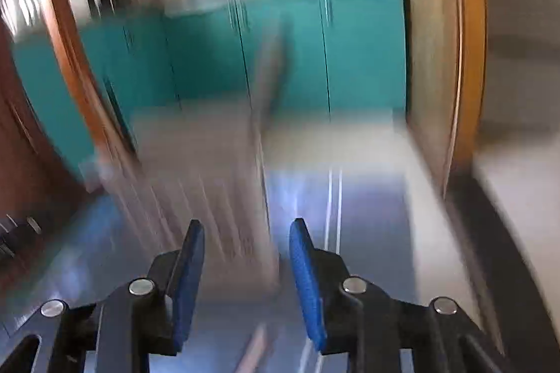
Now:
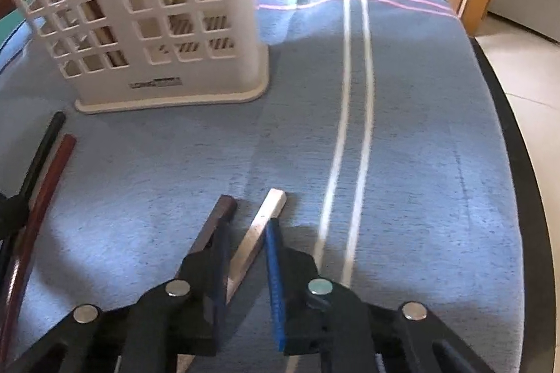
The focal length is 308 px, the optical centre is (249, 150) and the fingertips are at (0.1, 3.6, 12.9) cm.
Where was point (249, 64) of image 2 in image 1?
[267, 270]
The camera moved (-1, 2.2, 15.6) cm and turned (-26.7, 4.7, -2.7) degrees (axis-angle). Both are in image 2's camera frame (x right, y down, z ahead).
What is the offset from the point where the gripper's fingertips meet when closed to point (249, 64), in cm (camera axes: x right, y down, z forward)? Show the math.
Match in image 1: (267, 270)
Lens distortion: too large to triangulate
Estimated depth ≈ 16.2 cm
Right of the camera ≈ 0.0 cm
Down from the camera ≈ -4.7 cm
From the fingertips = (right, down, depth) − fingertips = (0.0, -4.7, 16.2) − (0.1, 3.6, 12.9) = (-0.1, -8.3, 3.3) cm
If I closed now, would that point be between the fingertips? no
